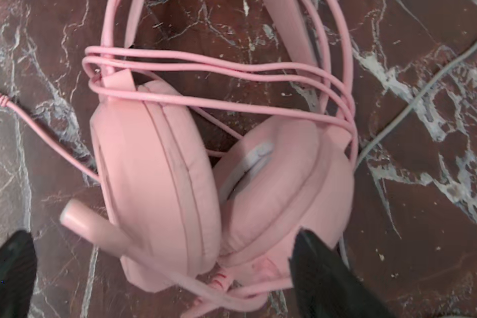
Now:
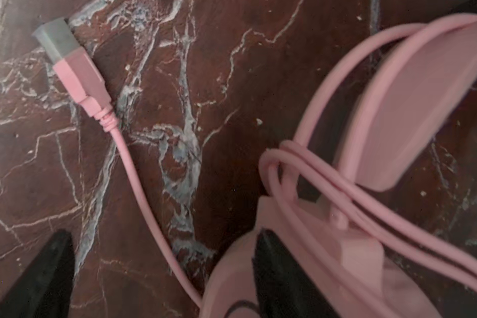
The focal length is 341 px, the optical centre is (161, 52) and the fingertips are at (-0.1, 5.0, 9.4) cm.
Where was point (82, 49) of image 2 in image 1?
out of view
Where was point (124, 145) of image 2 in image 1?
[24, 113]
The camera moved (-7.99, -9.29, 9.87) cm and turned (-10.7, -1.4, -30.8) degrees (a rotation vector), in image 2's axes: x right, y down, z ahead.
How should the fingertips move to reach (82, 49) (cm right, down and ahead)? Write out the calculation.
Match in image 1: out of view, so can't triangulate
Depth ≈ 15.3 cm
Right of the camera = (x − centre x) × depth / focal length = (82 − 161) × 15.3 / 341 = -3.5 cm
Down from the camera = (y − centre y) × depth / focal length = (49 − 52) × 15.3 / 341 = -0.1 cm
From the fingertips = (right, down, depth) − fingertips = (-3.5, -0.1, 15.3) − (-0.1, 5.0, 9.4) = (-3.4, -5.1, 5.9) cm
Between the fingers? no
